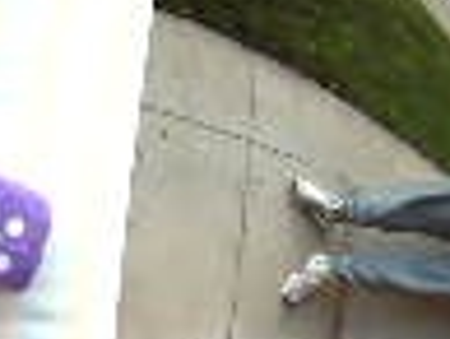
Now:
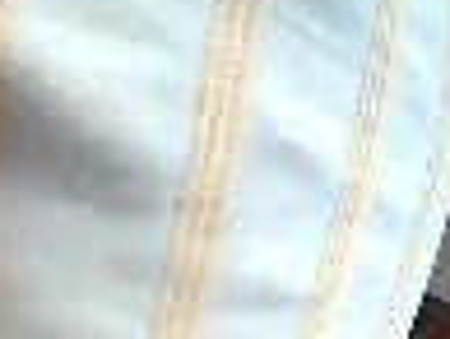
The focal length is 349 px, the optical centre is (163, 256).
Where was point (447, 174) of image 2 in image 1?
[109, 185]
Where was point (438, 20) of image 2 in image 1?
[83, 106]
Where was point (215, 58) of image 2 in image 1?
out of view
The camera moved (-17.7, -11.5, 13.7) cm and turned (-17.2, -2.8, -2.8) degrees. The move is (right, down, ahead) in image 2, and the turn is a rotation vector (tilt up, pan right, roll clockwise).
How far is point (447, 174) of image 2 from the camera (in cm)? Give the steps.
Same point in image 1: (109, 185)
Lens distortion: too large to triangulate
Estimated depth ≈ 14.7 cm
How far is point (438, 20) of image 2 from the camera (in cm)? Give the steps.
Same point in image 1: (83, 106)
Lens distortion: too large to triangulate
Estimated depth ≈ 11.3 cm
